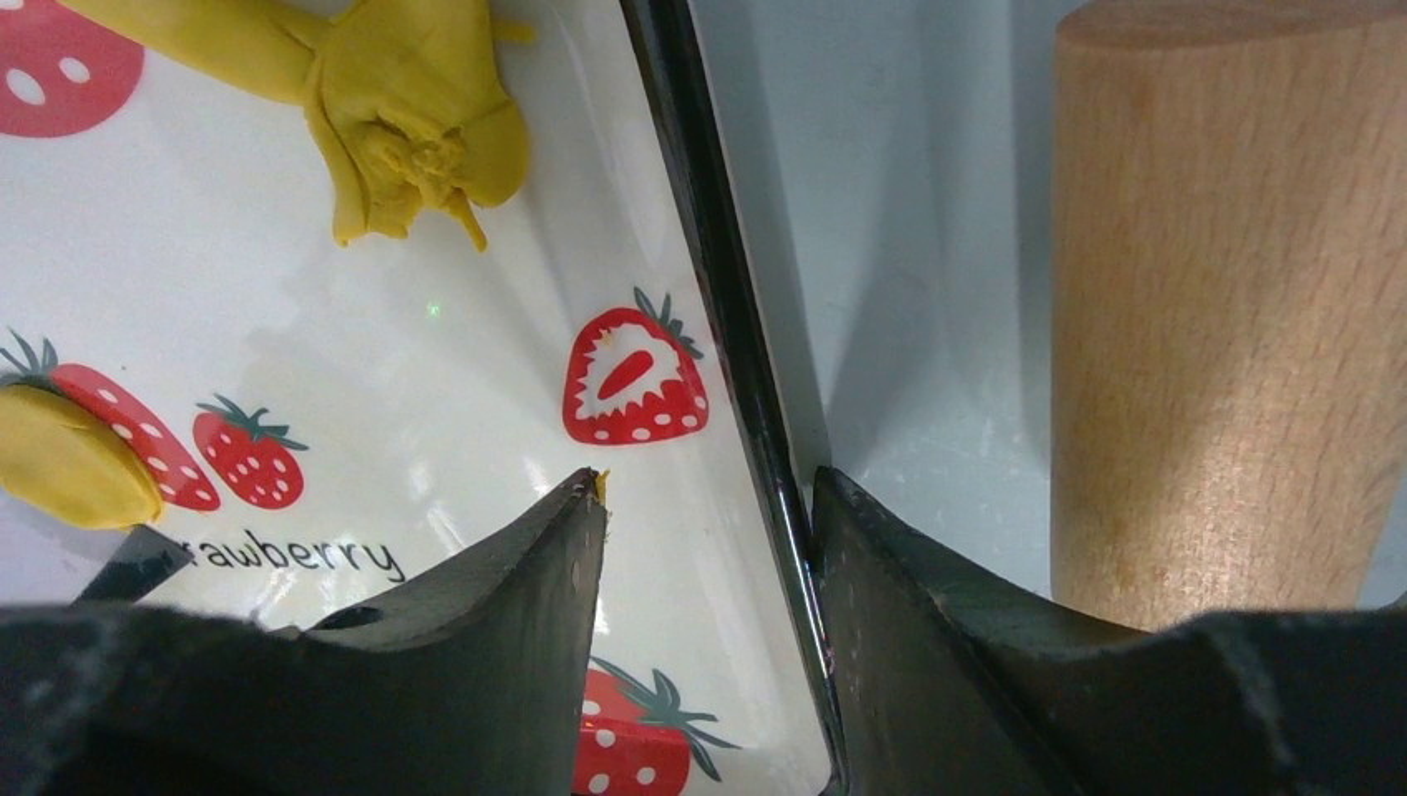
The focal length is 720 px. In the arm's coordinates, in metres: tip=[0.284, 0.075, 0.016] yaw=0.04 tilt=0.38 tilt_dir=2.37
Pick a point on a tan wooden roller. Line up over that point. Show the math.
Tan wooden roller: pixel (1228, 413)
Where the gripper would land: (707, 483)
Offset right in the picture ≈ 0.067 m
Offset up in the picture ≈ 0.056 m
Picture right, in the arm's axes = (cos(yaw), sin(yaw)) = (cos(0.04), sin(0.04)) = (0.999, 0.040)
Picture up, in the arm's axes = (-sin(yaw), cos(yaw)) = (-0.040, 0.999)
Move = offset right × picture right + offset up × picture up = 0.067 × (0.999, 0.040) + 0.056 × (-0.040, 0.999) = (0.065, 0.059) m
New position = tip + move = (0.284, 0.075) + (0.065, 0.059) = (0.349, 0.134) m
Distance to move = √(0.065² + 0.059²) = 0.088 m
Lined up before the move (within 0.02 m)? 0.088 ≥ 0.02, so no
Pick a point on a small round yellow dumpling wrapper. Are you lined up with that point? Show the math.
Small round yellow dumpling wrapper: pixel (75, 473)
Where the gripper would land: (707, 483)
Offset right in the picture ≈ -0.179 m
Offset up in the picture ≈ -0.030 m
Picture right, in the arm's axes = (cos(yaw), sin(yaw)) = (cos(0.04), sin(0.04)) = (0.999, 0.040)
Picture up, in the arm's axes = (-sin(yaw), cos(yaw)) = (-0.040, 0.999)
Move = offset right × picture right + offset up × picture up = -0.179 × (0.999, 0.040) + (-0.030) × (-0.040, 0.999) = (-0.178, -0.037) m
New position = tip + move = (0.284, 0.075) + (-0.178, -0.037) = (0.106, 0.038) m
Distance to move = √((-0.178)² + (-0.037)²) = 0.182 m
Lined up (within 0.02 m)? 0.182 ≥ 0.02, so no
